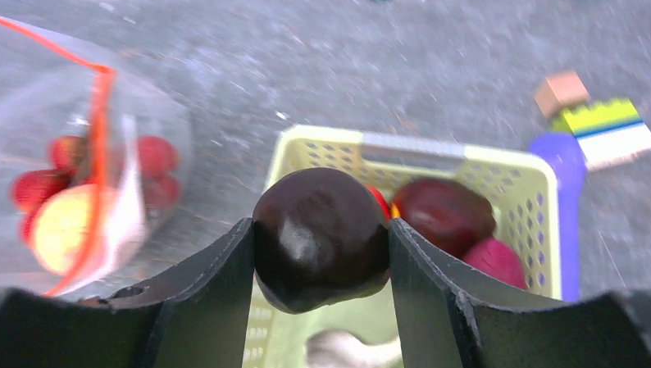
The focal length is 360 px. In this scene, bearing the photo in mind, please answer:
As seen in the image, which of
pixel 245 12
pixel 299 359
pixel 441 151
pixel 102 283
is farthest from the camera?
pixel 245 12

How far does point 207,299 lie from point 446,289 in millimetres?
54

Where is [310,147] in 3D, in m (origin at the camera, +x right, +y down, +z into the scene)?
(-0.013, -0.031, 0.298)

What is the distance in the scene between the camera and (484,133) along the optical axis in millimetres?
363

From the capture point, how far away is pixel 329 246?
0.129m

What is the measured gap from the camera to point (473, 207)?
0.272 meters

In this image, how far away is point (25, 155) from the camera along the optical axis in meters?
0.402

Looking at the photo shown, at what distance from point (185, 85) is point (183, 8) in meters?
0.127

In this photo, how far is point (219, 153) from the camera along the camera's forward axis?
38.1 centimetres

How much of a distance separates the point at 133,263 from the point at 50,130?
0.205m

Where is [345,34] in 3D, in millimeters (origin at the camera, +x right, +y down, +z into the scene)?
(24, -179, 425)

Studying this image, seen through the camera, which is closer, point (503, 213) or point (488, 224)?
point (488, 224)

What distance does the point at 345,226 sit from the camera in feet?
0.434

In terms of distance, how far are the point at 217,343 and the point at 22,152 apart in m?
0.456

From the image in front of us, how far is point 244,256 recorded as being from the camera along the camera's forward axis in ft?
0.387

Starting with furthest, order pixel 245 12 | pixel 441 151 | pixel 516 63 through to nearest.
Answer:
pixel 245 12, pixel 516 63, pixel 441 151

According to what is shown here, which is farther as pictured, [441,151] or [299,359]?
[299,359]

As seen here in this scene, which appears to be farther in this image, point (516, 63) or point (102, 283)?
point (516, 63)

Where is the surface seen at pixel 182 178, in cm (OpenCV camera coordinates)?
(-14.8, -0.6, 36.8)

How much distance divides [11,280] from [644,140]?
61.1 centimetres

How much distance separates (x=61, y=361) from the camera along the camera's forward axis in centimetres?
4.2

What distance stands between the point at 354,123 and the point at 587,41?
0.280 m

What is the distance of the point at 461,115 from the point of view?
372 mm
